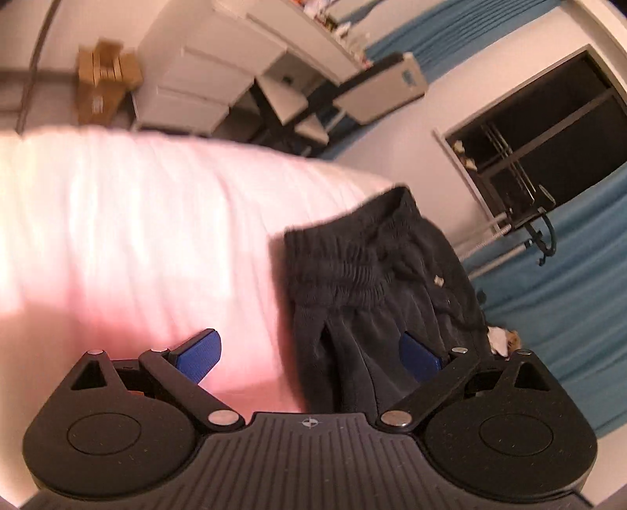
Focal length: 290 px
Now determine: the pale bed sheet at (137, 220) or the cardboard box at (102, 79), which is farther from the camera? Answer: cardboard box
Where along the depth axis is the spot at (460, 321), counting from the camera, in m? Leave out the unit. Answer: 0.460
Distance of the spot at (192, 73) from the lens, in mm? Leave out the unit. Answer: 751
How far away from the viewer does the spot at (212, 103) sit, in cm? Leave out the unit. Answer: 94.0
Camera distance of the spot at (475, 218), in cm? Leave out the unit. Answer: 148.2
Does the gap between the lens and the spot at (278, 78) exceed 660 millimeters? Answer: Yes.
